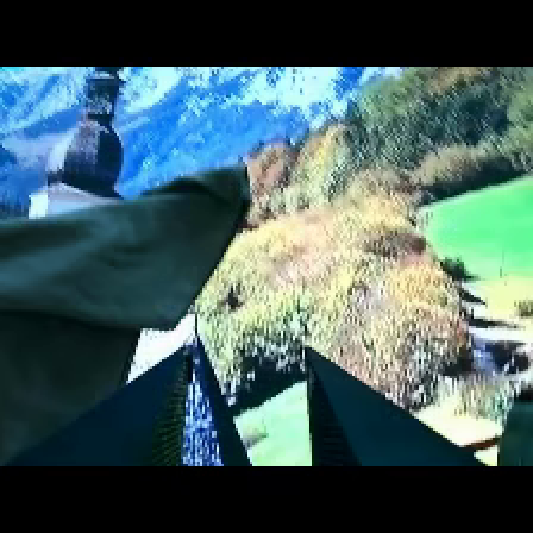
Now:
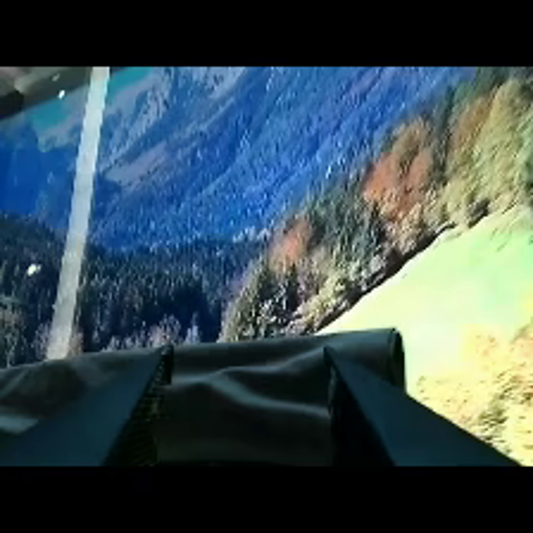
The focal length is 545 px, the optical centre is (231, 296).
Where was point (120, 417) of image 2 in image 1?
on the gripper
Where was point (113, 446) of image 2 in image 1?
on the gripper
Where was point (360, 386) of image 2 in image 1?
on the gripper
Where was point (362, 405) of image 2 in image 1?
on the gripper
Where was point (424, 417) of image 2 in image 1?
on the gripper
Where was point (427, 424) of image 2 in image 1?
on the gripper
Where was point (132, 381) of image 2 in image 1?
on the gripper
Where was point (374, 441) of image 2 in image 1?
on the gripper
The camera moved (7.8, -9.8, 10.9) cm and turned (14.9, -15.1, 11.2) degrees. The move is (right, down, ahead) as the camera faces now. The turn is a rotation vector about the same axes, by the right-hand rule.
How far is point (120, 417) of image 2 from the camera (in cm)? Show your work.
In image 1: it moves with the camera, so can't triangulate
Depth by eye ≈ 12.5 cm
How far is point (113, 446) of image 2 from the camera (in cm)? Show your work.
In image 1: it moves with the camera, so can't triangulate
Depth by eye ≈ 12.1 cm
